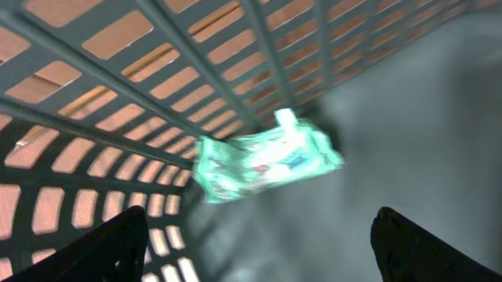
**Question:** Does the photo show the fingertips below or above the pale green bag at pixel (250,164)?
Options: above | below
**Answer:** below

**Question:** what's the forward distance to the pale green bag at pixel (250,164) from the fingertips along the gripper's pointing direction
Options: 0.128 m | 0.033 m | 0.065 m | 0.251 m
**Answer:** 0.128 m

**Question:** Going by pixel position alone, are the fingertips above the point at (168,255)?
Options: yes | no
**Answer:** yes

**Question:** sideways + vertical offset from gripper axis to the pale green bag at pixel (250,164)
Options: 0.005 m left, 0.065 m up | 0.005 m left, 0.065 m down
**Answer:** 0.005 m left, 0.065 m down

